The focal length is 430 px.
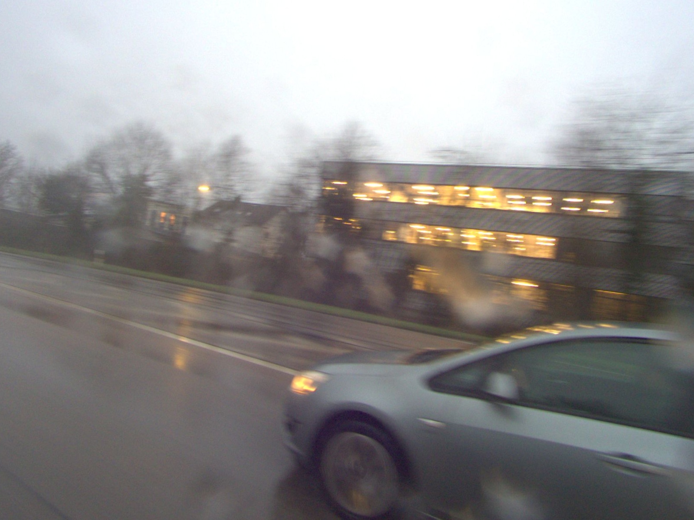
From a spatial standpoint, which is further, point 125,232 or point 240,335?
point 125,232

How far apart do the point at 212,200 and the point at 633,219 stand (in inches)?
840

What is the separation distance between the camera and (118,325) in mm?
7671

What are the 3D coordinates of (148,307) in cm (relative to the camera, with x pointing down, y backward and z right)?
(116, -1067, -507)

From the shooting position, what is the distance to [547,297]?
848 inches

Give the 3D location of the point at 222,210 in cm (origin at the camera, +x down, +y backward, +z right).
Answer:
(-320, -2831, -834)

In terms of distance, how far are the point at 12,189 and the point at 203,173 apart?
2312cm

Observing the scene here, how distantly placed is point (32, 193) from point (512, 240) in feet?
145

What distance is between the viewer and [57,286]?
12330 millimetres

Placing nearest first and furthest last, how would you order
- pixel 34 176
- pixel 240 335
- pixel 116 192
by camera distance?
1. pixel 240 335
2. pixel 116 192
3. pixel 34 176

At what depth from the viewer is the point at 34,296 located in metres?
9.82

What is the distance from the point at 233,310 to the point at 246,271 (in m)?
13.1

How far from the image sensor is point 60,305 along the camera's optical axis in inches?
358

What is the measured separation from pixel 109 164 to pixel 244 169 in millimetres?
12560

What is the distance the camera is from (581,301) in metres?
17.9

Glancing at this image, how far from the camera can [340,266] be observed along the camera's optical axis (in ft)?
86.8

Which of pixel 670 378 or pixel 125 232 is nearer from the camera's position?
pixel 670 378

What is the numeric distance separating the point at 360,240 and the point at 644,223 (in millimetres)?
12533

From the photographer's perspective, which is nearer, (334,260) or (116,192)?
(334,260)

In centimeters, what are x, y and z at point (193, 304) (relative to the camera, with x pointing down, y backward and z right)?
(132, -1277, -468)

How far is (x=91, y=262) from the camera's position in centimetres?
2644

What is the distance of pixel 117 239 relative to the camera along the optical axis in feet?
100

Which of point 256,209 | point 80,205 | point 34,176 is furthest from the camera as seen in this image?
point 34,176
